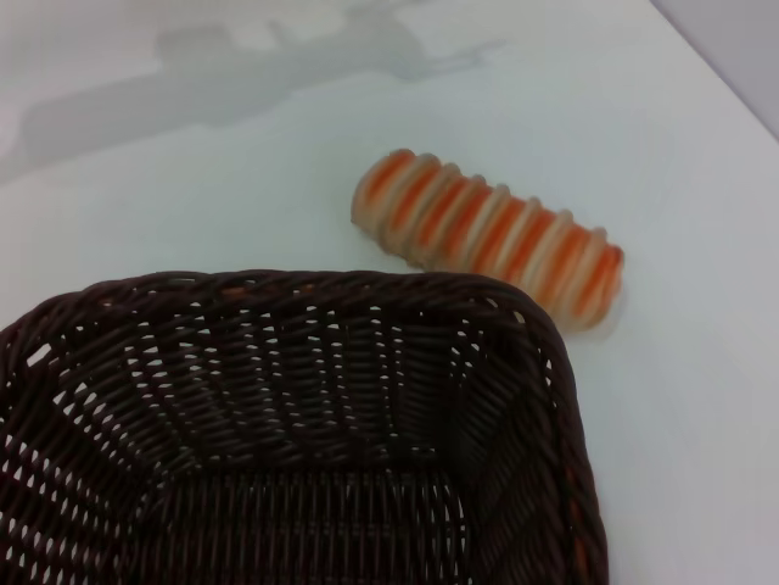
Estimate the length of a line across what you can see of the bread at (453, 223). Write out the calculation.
True size ≈ 13.9 cm
Edges: (359, 184), (618, 293)
Apparent size = √((618 − 359)² + (293 − 184)²) = 281 px
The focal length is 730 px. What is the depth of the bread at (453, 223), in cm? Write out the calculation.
Depth = focal length × true size ÷ apparent size = 730 × 13.9 ÷ 281 = 36.1 cm
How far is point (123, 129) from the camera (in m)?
0.437
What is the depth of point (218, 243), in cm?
39.0
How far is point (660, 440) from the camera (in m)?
0.338
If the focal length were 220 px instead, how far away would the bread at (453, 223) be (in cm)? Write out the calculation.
Depth = focal length × true size ÷ apparent size = 220 × 13.9 ÷ 281 = 10.9 cm
